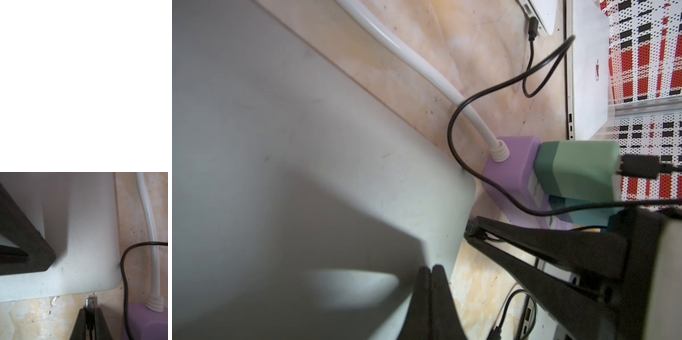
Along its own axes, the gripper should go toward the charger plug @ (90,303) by 0 cm to the right and 1 cm up.
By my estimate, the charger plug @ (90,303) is 10 cm from the camera.
